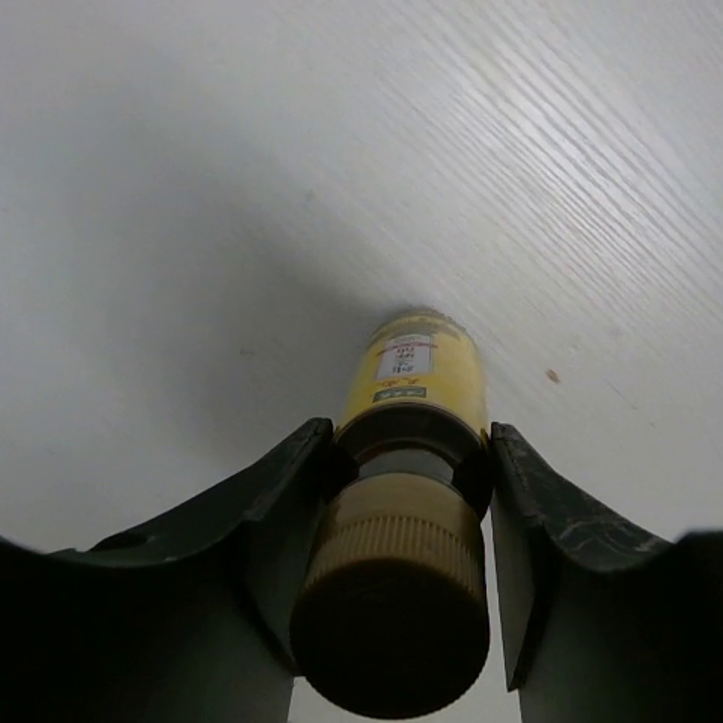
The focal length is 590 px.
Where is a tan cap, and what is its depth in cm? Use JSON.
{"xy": [389, 621], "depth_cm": 8.6}
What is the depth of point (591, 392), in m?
0.240
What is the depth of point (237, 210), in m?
0.214
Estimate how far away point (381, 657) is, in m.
0.088
